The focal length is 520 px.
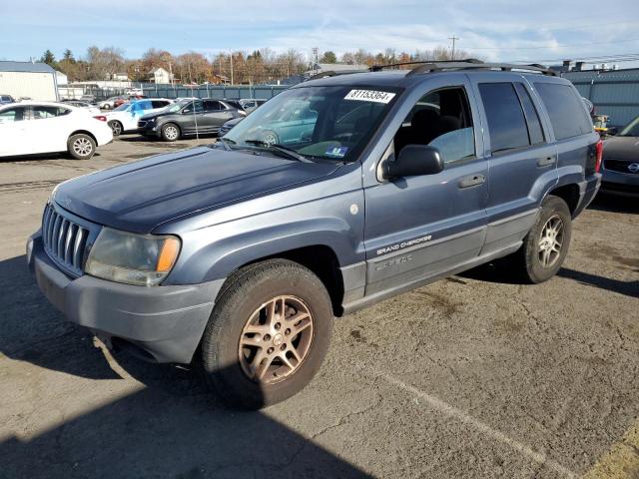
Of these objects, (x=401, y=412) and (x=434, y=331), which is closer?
(x=401, y=412)

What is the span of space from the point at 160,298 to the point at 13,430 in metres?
1.17

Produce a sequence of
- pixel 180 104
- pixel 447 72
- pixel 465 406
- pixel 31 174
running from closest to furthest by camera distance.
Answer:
pixel 465 406 → pixel 447 72 → pixel 31 174 → pixel 180 104

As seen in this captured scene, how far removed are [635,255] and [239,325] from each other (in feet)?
16.4

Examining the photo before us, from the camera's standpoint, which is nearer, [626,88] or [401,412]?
[401,412]

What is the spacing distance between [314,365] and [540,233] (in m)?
2.61

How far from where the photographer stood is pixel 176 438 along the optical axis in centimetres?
272

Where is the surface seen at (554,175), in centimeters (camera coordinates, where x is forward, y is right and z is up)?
(452, 206, 56)

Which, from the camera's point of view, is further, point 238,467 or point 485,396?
point 485,396

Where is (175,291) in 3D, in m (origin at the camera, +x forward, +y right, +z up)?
(2.50, -0.70, -0.25)

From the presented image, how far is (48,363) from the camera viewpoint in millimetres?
3414

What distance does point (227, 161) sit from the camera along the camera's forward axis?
3.48 m

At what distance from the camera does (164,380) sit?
3.24 meters

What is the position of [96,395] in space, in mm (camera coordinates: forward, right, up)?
(3066, -1326, -928)

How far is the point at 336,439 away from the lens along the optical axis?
2715 mm

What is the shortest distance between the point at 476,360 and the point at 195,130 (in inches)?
706

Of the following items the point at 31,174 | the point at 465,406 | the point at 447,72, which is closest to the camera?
the point at 465,406

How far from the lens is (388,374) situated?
333cm

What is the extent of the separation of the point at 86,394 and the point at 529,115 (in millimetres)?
3954

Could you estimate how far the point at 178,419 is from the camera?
2.87 meters

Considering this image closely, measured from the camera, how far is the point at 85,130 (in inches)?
543

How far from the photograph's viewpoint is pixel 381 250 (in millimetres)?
3281

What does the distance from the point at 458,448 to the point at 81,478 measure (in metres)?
1.85
